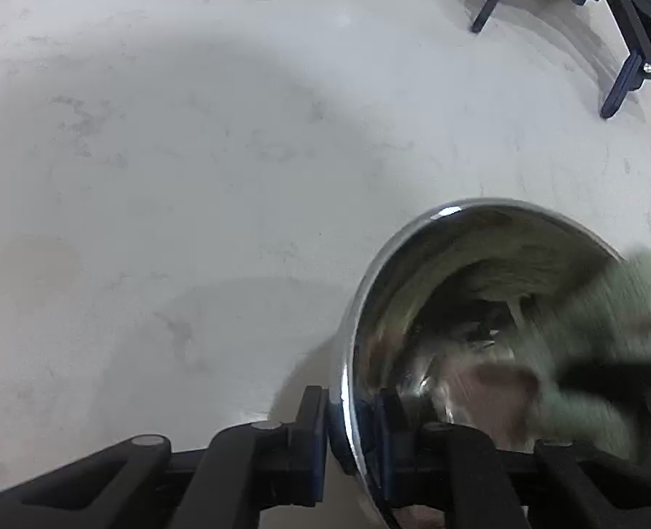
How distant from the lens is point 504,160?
0.909ft

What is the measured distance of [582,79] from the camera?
0.353 metres

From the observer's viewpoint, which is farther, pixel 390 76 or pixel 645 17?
pixel 645 17

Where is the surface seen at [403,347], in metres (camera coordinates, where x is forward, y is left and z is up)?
(0.152, -0.022, -0.024)

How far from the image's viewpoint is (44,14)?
244 mm

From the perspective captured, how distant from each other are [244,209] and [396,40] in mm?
161

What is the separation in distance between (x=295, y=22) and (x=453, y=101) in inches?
3.97

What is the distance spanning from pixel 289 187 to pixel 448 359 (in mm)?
105

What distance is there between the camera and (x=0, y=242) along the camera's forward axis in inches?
7.12

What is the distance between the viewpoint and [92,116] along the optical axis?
0.220 metres

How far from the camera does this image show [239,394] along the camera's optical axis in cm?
18.0

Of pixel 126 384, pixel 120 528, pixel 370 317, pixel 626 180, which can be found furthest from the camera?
pixel 626 180

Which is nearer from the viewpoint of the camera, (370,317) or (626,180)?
(370,317)

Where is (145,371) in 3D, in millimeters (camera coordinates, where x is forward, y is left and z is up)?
(175, 61, -36)

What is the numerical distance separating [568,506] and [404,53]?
281 mm

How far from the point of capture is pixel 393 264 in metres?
0.144

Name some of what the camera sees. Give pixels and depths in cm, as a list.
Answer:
- steel bowl (453, 276): 15.6 cm

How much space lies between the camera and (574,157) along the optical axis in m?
0.298
